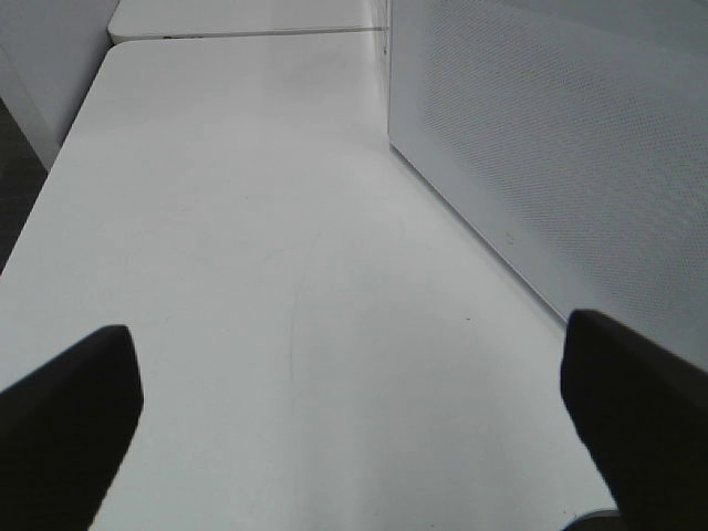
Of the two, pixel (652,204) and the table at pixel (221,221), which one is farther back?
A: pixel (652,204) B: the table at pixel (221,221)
B: the table at pixel (221,221)

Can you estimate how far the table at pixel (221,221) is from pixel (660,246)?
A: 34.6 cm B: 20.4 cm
A: 34.6 cm

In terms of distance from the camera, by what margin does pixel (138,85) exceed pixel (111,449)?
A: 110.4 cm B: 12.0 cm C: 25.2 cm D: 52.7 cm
D: 52.7 cm

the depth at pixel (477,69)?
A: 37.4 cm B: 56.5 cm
A: 37.4 cm

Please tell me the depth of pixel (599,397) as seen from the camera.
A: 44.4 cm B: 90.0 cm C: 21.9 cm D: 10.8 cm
D: 10.8 cm

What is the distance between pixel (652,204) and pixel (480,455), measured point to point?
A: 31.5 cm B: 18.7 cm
B: 18.7 cm

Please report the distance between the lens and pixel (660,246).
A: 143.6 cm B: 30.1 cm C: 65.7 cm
B: 30.1 cm

